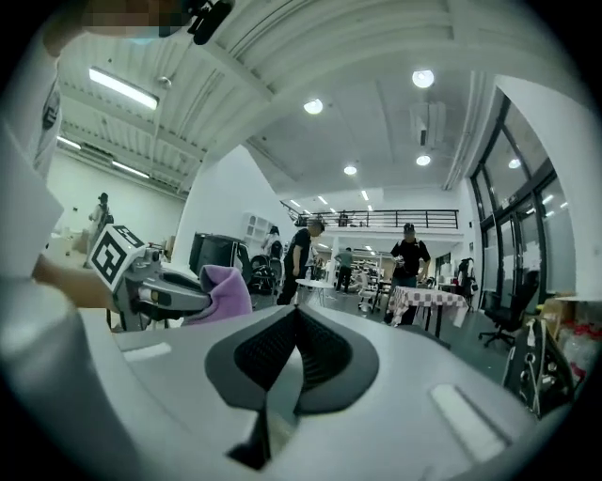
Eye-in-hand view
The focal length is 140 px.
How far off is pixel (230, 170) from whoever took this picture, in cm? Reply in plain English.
From the viewpoint of this photo, pixel (230, 170) is 301 cm away.

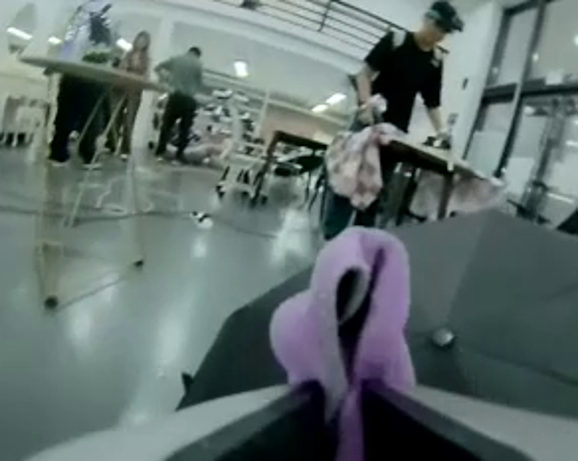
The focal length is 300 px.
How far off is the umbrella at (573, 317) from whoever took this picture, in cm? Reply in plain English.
From the viewpoint of this photo, the umbrella at (573, 317) is 23 cm away.

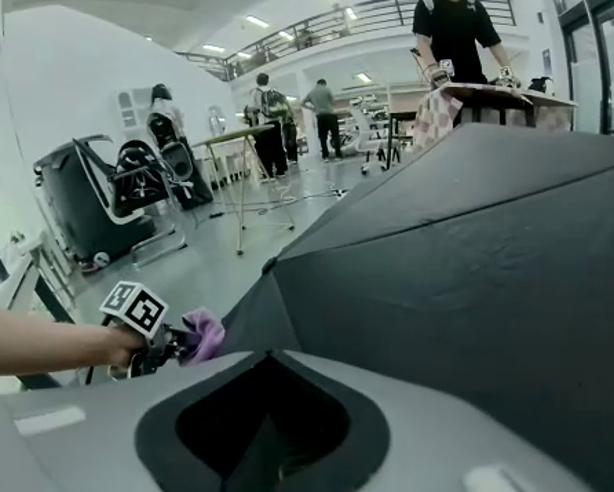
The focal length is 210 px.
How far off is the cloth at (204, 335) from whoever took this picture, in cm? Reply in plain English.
From the viewpoint of this photo, the cloth at (204, 335) is 38 cm away.

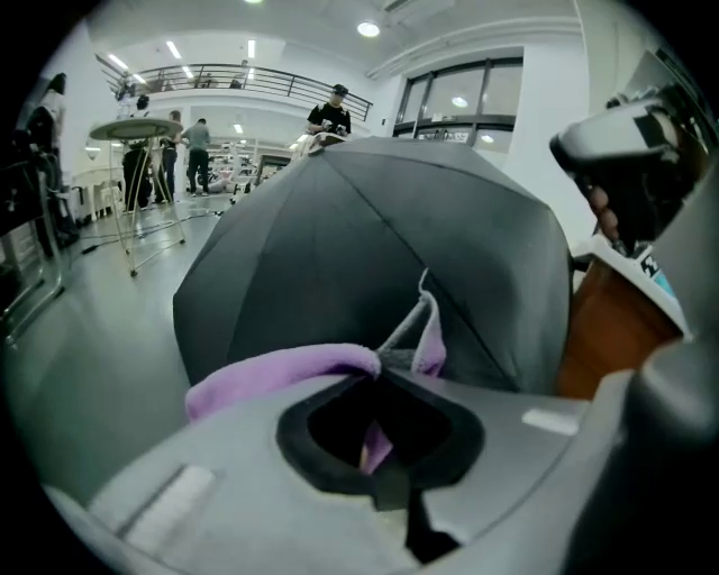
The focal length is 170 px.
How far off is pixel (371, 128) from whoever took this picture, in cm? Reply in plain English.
From the viewpoint of this photo, pixel (371, 128) is 417 cm away.

